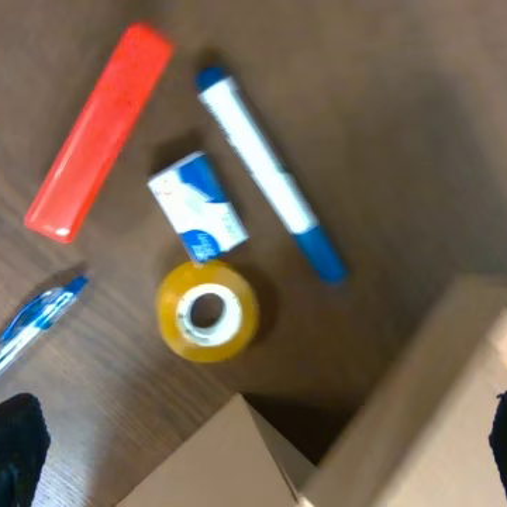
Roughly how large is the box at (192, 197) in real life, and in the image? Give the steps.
True span ≈ 5.2 cm
Opposite edges: (174, 165), (223, 252)
Span in pixels = √((223 - 174)² + (252 - 165)²) = 100 px
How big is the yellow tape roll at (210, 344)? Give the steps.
True span ≈ 5.5 cm
Opposite edges: (158, 311), (258, 311)
Span in pixels = 258 - 158 = 100 px
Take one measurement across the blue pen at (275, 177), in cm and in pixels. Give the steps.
True span ≈ 14.2 cm
Opposite edges: (204, 71), (343, 279)
Span in pixels = √((343 - 204)² + (279 - 71)²) = 250 px
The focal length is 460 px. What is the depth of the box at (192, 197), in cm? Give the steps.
Distance from the camera = focal length · true span / span in pixels = 460 · 5.2 / 100 = 23.9 cm
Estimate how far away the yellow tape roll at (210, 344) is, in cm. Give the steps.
Distance from the camera = focal length · true span / span in pixels = 460 · 5.5 / 100 = 25.3 cm
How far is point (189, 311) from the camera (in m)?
0.26
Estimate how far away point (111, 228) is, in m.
0.24
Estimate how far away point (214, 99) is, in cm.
23.3
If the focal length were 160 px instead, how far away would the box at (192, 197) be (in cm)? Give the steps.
Distance from the camera = focal length · true span / span in pixels = 160 · 5.2 / 100 = 8.3 cm
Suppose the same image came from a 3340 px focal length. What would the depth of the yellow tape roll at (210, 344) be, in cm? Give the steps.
Distance from the camera = focal length · true span / span in pixels = 3340 · 5.5 / 100 = 183.7 cm
